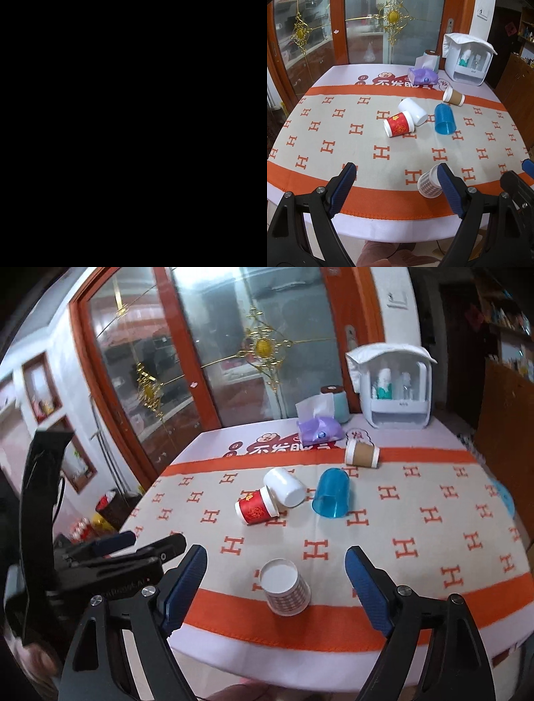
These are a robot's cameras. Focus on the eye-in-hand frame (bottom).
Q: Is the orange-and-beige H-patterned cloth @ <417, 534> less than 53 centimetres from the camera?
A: Yep.
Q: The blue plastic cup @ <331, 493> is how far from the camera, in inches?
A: 15.5 inches.
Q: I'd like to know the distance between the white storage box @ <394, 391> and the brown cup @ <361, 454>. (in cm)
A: 34.2 centimetres.
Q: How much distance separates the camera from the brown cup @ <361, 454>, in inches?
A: 19.3 inches.
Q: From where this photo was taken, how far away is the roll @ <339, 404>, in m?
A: 0.672 metres.
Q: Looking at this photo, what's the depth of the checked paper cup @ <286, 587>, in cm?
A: 25.4 centimetres.
